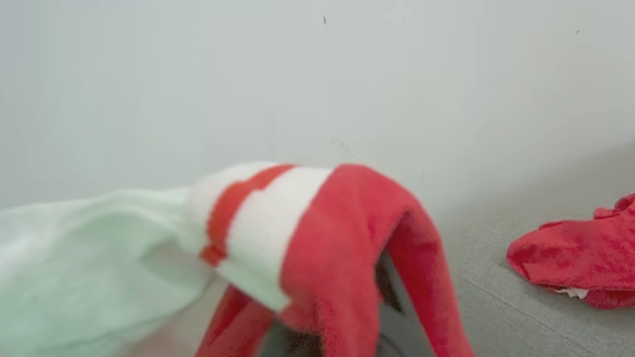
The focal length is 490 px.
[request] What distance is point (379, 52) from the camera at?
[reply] I'd estimate 68.2 centimetres.
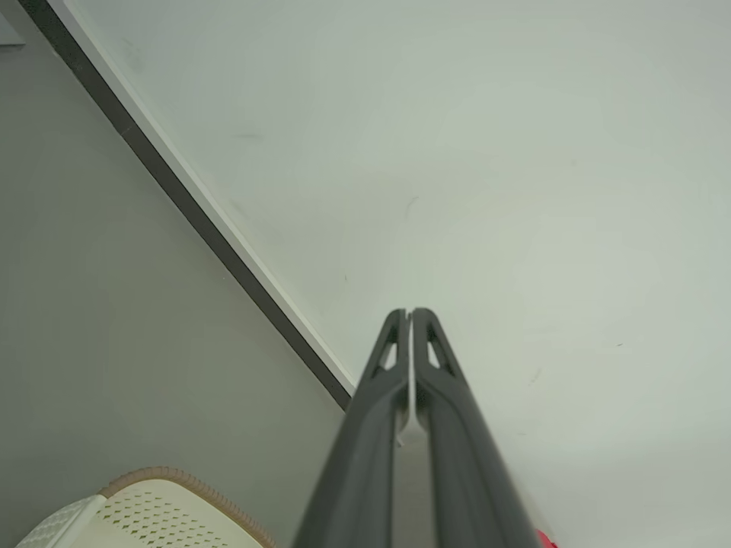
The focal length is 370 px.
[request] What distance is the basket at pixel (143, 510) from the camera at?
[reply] I'd estimate 34.2 centimetres.
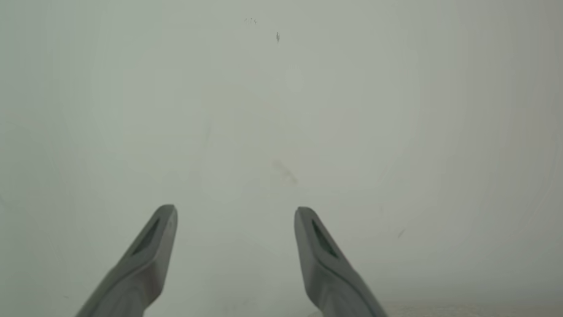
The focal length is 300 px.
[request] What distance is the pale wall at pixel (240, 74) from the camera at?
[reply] I'd estimate 36.5 centimetres.
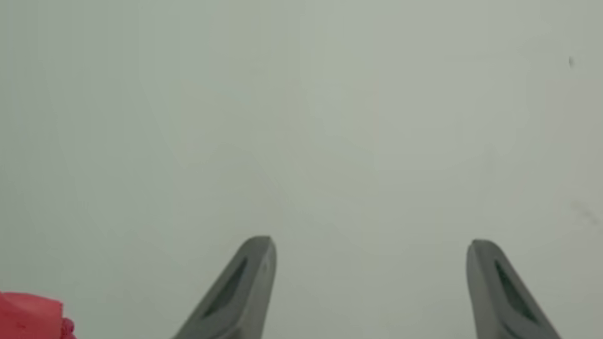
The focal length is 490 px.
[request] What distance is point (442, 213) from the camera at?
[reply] I'd estimate 55.5 centimetres.
